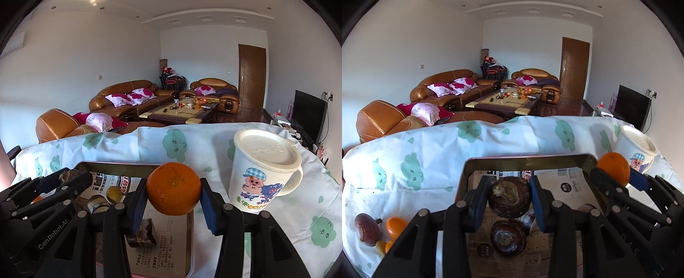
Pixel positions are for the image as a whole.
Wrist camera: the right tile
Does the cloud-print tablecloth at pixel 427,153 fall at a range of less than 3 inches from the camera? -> nope
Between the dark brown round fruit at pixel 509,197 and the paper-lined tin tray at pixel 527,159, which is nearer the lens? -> For the paper-lined tin tray at pixel 527,159 versus the dark brown round fruit at pixel 509,197, closer to the camera is the dark brown round fruit.
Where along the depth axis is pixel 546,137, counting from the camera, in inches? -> Pixel 546,137 is at a depth of 8.7 inches.
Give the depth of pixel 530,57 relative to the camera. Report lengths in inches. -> Measured from the camera, pixel 530,57 is 132.7 inches away.
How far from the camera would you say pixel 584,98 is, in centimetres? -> Looking through the camera, pixel 584,98 is about 361.6 centimetres away.
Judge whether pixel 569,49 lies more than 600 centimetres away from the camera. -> nope
